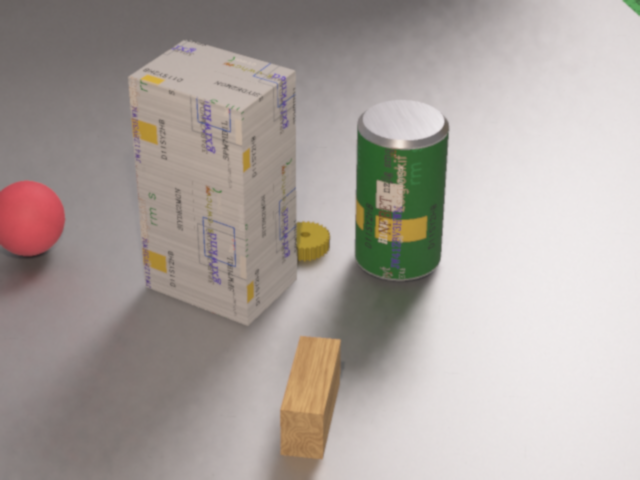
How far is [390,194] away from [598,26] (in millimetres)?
497

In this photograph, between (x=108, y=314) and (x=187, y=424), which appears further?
(x=108, y=314)

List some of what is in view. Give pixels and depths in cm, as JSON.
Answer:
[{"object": "ball", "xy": [30, 218], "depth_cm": 106.0}, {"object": "can", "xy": [400, 189], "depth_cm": 101.8}]

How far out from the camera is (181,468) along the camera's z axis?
903 mm

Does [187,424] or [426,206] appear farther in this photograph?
[426,206]

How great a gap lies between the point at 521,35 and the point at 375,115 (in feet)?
1.399

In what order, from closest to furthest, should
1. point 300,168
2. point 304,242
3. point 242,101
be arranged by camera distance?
point 242,101 → point 304,242 → point 300,168

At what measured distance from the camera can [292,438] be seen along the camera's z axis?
2.967ft

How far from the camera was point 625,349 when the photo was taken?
3.292ft

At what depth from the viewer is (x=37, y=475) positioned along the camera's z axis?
89.8 centimetres

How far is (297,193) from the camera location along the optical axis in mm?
1170

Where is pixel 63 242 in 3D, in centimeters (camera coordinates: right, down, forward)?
(-19.9, 0.2, 111.0)

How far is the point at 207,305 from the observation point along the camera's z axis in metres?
1.035

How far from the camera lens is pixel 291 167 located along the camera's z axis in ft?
3.307

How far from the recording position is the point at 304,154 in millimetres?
1220

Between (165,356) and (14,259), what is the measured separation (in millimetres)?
171

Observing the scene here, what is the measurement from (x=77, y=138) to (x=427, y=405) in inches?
17.67

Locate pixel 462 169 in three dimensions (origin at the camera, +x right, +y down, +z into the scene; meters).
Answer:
(0.119, -0.059, 1.201)
